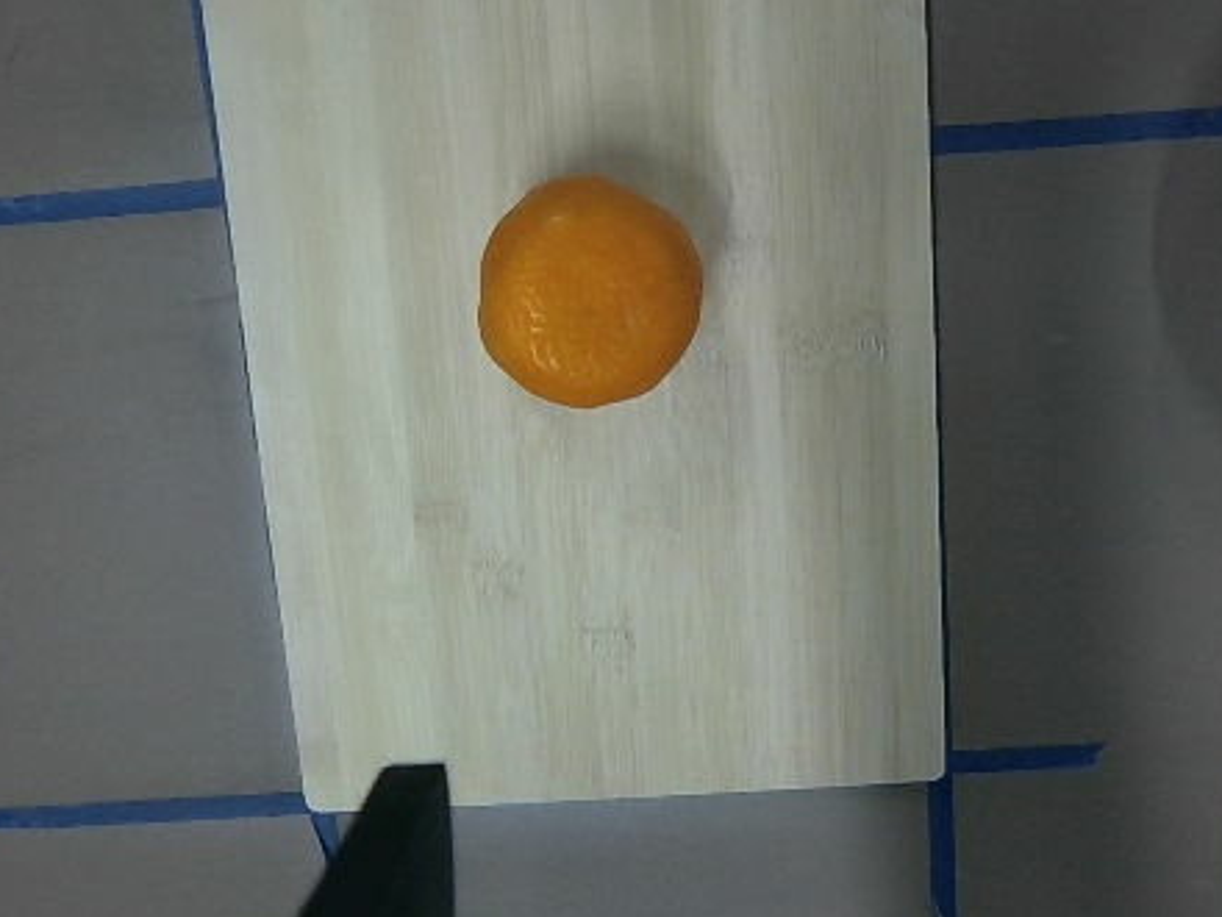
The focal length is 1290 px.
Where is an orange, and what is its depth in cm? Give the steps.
Pixel: (592, 270)
Endpoints: (537, 396), (638, 194)
Size in the image = sqrt((638 - 537)**2 + (396 - 194)**2) = 226 px
True size ~ 7.0 cm
Distance = focal length * true size / size in the image = 1290 * 7.0 / 226 = 40.0 cm
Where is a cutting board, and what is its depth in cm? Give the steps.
Pixel: (665, 593)
Endpoints: (247, 354), (932, 315)
Size in the image = sqrt((932 - 247)**2 + (354 - 315)**2) = 686 px
True size ~ 24.4 cm
Distance = focal length * true size / size in the image = 1290 * 24.4 / 686 = 45.9 cm
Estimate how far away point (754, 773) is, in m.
0.487
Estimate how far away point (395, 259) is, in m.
0.452
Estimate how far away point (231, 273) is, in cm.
46.2
